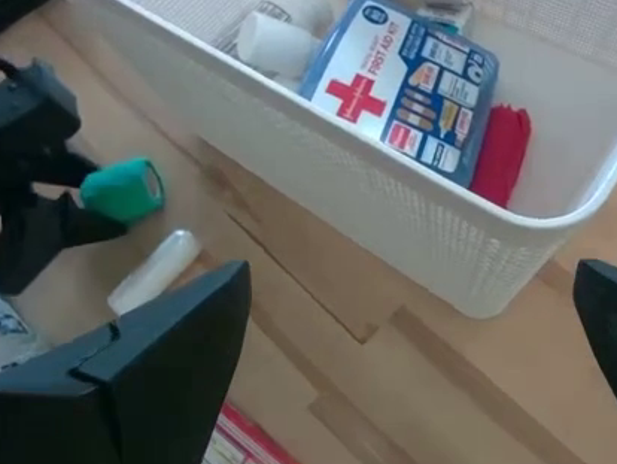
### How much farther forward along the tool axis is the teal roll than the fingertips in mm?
264

